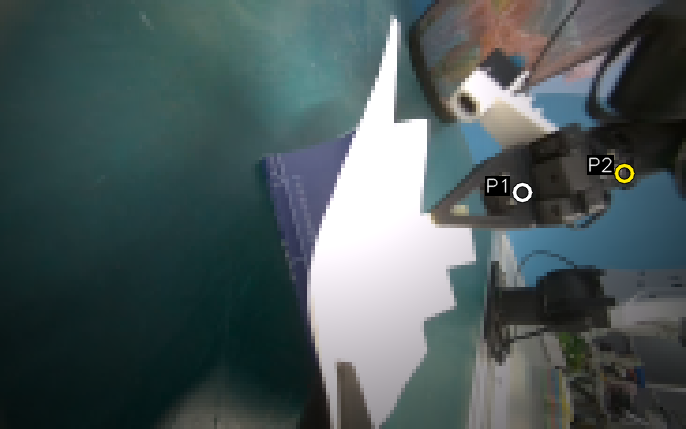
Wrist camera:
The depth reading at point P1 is 20 cm.
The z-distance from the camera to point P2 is 18 cm.
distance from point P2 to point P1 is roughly 6 cm
